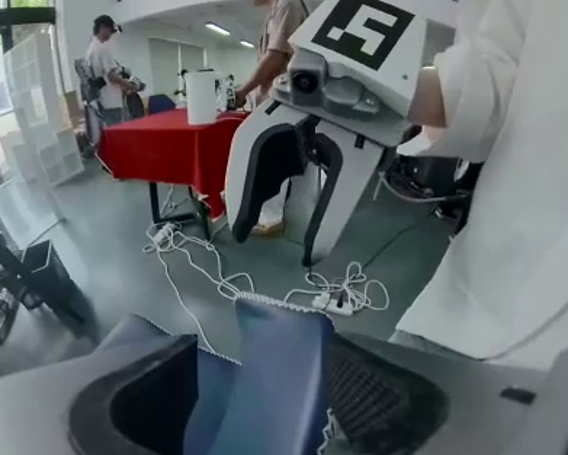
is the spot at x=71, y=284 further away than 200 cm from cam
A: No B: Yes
A
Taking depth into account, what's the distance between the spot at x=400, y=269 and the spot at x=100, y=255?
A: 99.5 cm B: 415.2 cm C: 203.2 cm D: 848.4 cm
C
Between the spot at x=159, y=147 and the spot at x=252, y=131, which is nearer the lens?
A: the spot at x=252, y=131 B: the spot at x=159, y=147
A
